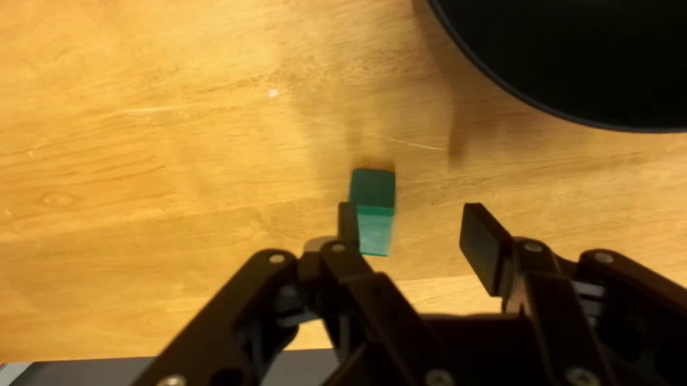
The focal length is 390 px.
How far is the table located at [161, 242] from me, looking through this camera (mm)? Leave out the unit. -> 275
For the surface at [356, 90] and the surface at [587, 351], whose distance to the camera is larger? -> surface at [356, 90]
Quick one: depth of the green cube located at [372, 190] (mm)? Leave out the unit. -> 205
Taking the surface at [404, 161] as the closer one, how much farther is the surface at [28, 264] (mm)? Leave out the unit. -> 95
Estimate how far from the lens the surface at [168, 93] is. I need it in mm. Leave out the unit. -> 210
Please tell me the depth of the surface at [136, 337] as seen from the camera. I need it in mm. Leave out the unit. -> 349
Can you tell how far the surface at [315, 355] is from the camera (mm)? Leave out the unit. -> 329
